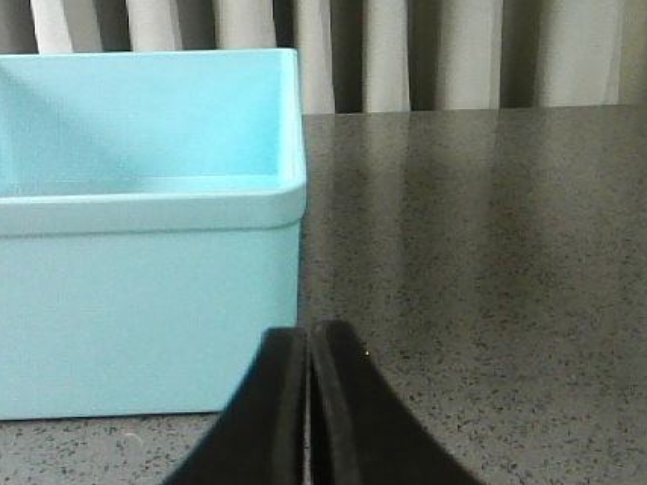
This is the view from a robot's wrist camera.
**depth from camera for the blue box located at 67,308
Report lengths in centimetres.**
28.7 centimetres

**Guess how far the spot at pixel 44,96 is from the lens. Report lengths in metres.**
0.559 metres

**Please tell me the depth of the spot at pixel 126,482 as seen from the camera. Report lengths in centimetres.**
28.4 centimetres

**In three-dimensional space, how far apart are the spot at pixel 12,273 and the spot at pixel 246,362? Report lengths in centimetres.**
9.5 centimetres

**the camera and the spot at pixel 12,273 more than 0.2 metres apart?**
yes

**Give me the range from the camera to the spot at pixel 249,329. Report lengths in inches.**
11.6 inches

